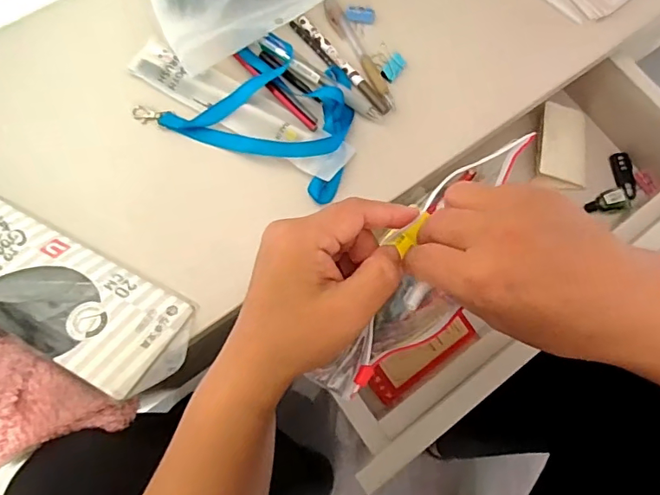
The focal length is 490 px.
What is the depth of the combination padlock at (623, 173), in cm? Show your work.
Edges: (617, 152), (631, 200)
Real size: about 5.9 cm
Size in the image = sqrt((631 - 617)^2 + (200 - 152)^2) = 50 px
Depth = focal length * real size / size in the image = 490 * 5.9 / 50 = 57.8 cm
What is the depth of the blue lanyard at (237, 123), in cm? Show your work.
Edges: (136, 56), (350, 158)
Real size: about 20.7 cm
Size in the image = sqrt((350 - 136)^2 + (158 - 56)^2) = 237 px
Depth = focal length * real size / size in the image = 490 * 20.7 / 237 = 42.8 cm
